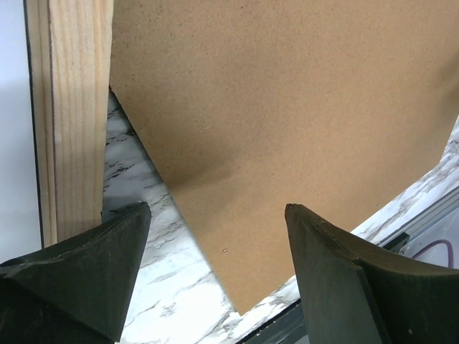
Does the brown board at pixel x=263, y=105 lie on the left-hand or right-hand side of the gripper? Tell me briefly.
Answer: Right, no doubt.
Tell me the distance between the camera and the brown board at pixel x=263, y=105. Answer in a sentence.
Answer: Its depth is about 15.5 centimeters.
